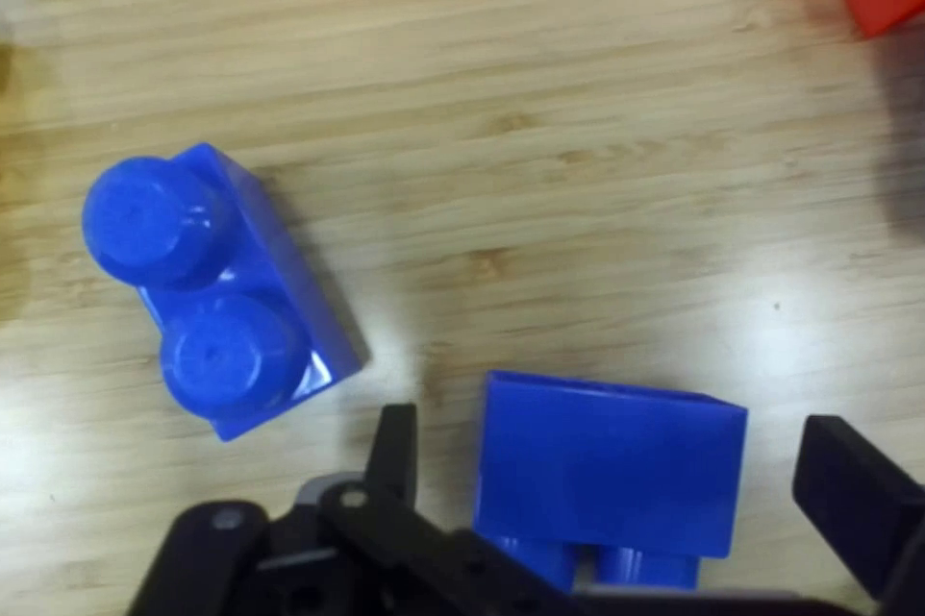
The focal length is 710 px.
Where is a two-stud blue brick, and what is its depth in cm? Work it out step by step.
Position in the image: (612, 470)
Edge pixels: (477, 473), (737, 503)
Apparent size = √((737 − 477)² + (503 − 473)²) = 262 px
Actual size ≈ 6.2 cm
Distance from the camera = focal length × actual size ÷ apparent size = 710 × 6.2 ÷ 262 = 16.8 cm
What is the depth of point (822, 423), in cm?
15.2
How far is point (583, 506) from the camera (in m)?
0.168
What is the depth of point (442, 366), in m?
0.199
